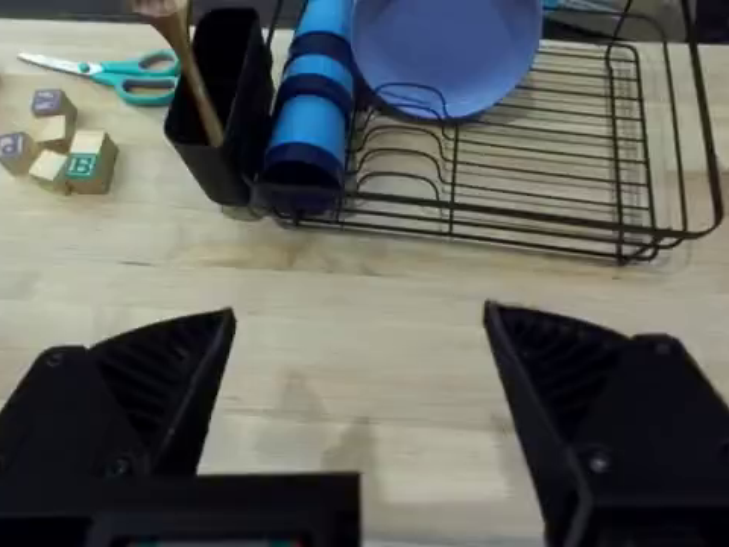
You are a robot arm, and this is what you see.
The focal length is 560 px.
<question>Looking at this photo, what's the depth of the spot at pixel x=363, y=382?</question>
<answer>49.2cm</answer>
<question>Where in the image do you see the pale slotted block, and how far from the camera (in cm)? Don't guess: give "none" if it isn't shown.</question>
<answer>none</answer>
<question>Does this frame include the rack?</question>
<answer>yes</answer>
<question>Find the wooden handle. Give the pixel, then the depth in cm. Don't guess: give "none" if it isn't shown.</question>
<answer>x=202, y=101, 46.4cm</answer>
